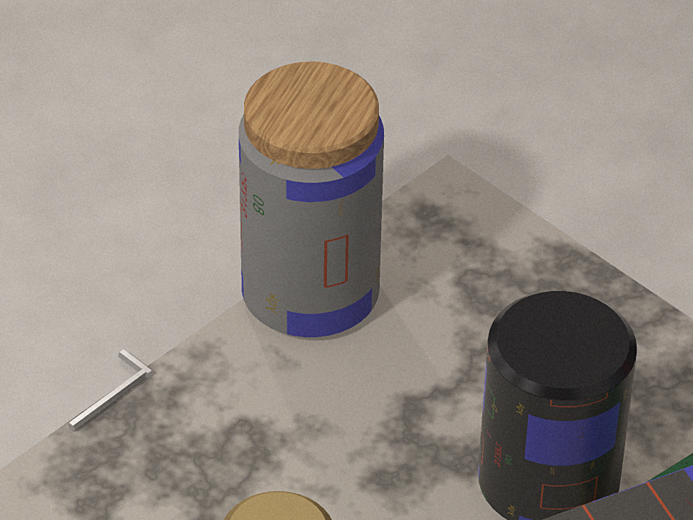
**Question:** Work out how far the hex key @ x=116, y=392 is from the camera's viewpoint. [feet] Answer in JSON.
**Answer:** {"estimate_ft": 4.9}

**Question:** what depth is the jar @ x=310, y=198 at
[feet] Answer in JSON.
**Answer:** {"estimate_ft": 4.7}

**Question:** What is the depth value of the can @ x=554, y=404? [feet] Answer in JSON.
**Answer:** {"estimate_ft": 4.4}

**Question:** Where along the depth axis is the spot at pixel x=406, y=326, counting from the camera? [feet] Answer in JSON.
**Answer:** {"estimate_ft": 5.0}

